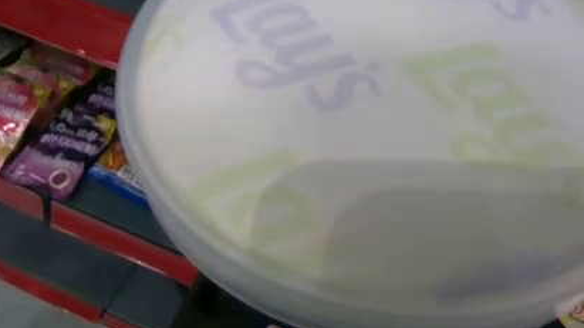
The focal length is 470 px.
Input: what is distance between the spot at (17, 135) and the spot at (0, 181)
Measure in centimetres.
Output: 7.6cm
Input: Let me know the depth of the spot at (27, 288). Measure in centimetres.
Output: 109.8cm
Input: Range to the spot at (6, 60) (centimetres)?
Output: 87.6cm
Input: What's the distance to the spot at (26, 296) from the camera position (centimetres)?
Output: 111.8cm
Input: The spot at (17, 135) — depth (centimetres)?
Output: 76.1cm
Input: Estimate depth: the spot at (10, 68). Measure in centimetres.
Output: 82.4cm
